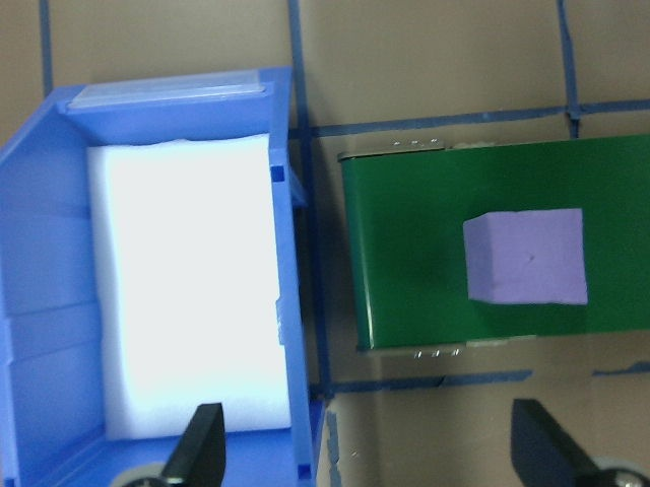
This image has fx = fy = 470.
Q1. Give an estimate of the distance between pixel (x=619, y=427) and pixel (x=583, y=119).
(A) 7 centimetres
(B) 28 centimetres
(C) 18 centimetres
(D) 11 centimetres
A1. (B)

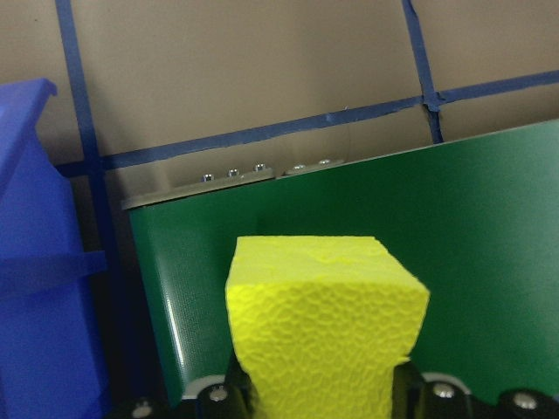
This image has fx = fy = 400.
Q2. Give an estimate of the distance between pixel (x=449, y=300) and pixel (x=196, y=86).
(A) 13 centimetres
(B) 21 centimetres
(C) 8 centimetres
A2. (B)

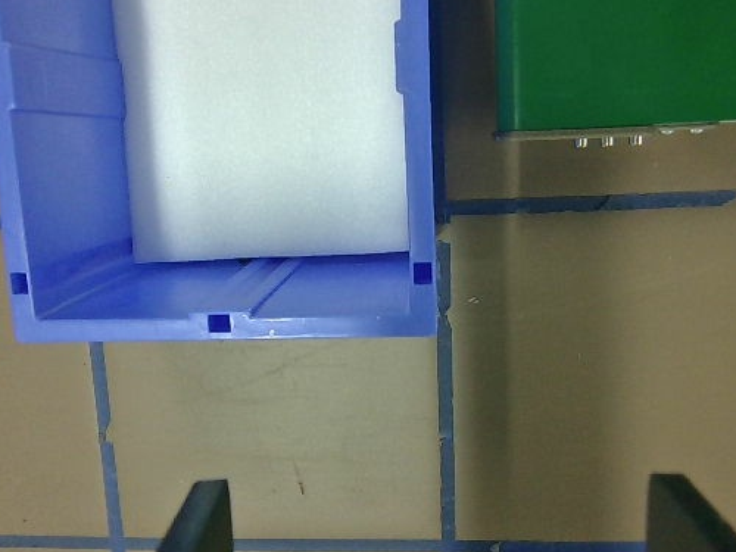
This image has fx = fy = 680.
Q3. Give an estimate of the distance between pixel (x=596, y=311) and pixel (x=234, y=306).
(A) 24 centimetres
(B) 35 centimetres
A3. (A)

